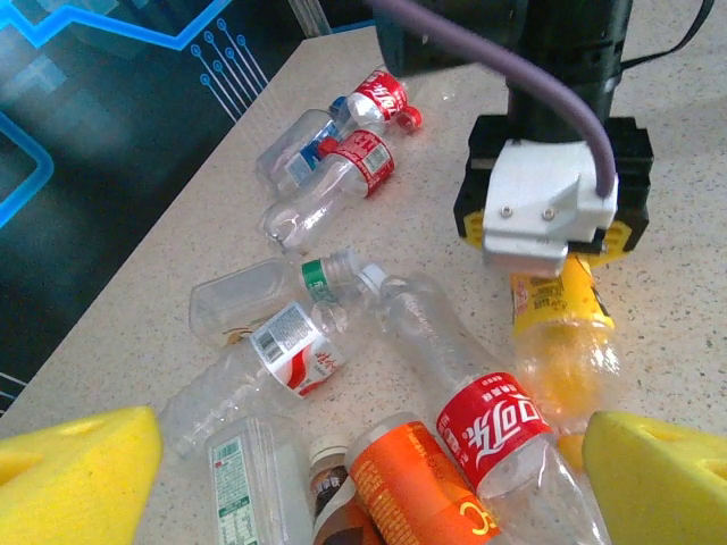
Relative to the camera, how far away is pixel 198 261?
0.563 m

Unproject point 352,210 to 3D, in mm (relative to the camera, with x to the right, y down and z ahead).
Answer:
(-12, -70, 505)

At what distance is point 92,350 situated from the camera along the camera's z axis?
53.8 centimetres

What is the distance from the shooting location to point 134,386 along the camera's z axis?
47.1cm

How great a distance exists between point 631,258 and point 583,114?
0.223 m

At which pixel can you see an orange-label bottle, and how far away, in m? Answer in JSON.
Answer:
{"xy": [415, 489], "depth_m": 0.244}

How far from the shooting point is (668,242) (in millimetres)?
335

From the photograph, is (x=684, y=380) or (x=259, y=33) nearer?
(x=684, y=380)

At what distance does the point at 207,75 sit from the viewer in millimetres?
710

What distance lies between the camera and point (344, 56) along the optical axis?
2.491 ft

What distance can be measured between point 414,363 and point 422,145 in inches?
11.41

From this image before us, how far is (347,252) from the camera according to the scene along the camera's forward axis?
0.412 metres

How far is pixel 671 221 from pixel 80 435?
1.320ft

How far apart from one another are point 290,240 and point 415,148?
0.196 meters

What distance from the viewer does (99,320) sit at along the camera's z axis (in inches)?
22.49

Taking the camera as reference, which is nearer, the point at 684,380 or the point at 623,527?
the point at 623,527

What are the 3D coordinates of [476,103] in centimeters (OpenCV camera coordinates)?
(13.7, -20.4, 53.4)

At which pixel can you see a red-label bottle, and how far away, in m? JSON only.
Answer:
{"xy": [491, 424], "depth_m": 0.247}

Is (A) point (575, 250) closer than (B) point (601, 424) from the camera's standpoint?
No
